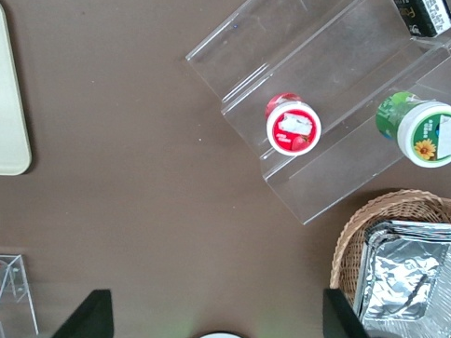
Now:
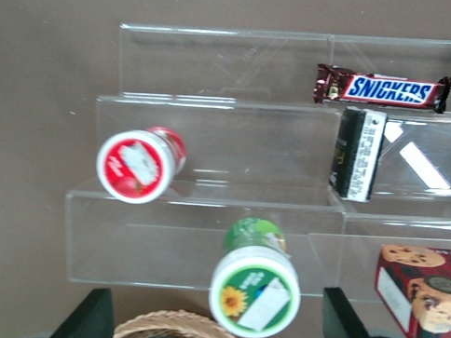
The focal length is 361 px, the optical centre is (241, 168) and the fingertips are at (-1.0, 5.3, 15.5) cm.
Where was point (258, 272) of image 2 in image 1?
[428, 121]
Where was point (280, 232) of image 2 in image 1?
[410, 92]
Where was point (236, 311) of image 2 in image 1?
[431, 153]
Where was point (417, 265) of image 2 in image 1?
out of view
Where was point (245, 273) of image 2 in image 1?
[421, 127]
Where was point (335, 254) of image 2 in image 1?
out of view
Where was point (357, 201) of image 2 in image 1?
[446, 30]
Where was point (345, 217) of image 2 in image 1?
[446, 47]
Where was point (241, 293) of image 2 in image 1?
[427, 140]
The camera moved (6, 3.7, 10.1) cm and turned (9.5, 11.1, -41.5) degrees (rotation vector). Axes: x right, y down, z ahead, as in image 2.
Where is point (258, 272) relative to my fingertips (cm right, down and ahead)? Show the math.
Match in image 1: (428, 121)
Lens distortion: small
Without the rotation = (428, 121) rotated by (-9.5, -11.1, 41.5) degrees = (320, 282)
Shift in x = 320 − 258 = 62 px
Pixels from centre = 320 − 241 = 79 px
Depth = (focal length × move right − pixels from centre × move ahead) ÷ shift = (361 × 6 − 79 × 10.1) ÷ 62 = (2166 − 797.9) ÷ 62 = 1368.1 ÷ 62 = 22.1 cm
Right of the camera = (x − centre x) × depth ÷ focal length = (258 − 241) × 22.1 ÷ 361 = 1.0 cm
Down from the camera = (y − centre y) × depth ÷ focal length = (272 − 168) × 22.1 ÷ 361 = 6.4 cm
Offset = (right, down, depth) − fingertips = (1.0, 6.4, 22.1) − (-1.0, 5.3, 15.5) = (2.0, 1.1, 6.6) cm
Between the fingers? no
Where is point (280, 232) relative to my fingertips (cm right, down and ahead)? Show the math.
Match in image 1: (410, 92)
Lens distortion: small
Without the rotation = (410, 92) rotated by (-9.5, -11.1, 41.5) degrees = (324, 250)
Shift in x = 324 − 280 = 44 px
Pixels from centre = 324 − 241 = 83 px
Depth = (focal length × move right − pixels from centre × move ahead) ÷ shift = (361 × 6 − 83 × 10.1) ÷ 44 = (2166 − 838.3) ÷ 44 = 1327.7 ÷ 44 = 30.2 cm
Right of the camera = (x − centre x) × depth ÷ focal length = (280 − 241) × 30.2 ÷ 361 = 3.3 cm
Down from the camera = (y − centre y) × depth ÷ focal length = (232 − 168) × 30.2 ÷ 361 = 5.4 cm
Offset = (right, down, depth) − fingertips = (3.3, 5.4, 30.2) − (-1.0, 5.3, 15.5) = (4.3, 0.1, 14.7) cm
Between the fingers? no
